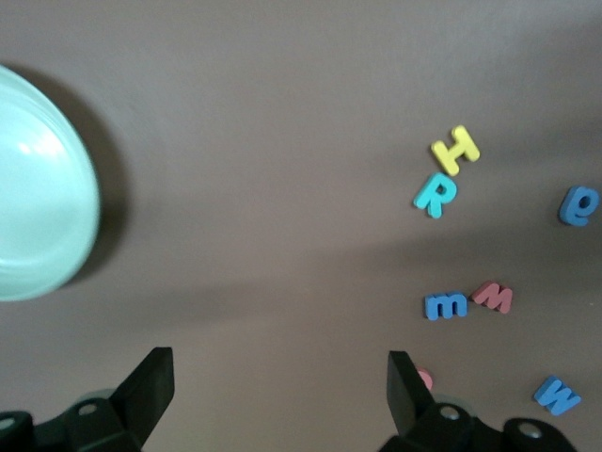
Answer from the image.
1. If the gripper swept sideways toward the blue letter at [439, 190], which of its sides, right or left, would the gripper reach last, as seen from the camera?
right
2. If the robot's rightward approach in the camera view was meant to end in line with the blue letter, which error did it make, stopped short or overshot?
stopped short
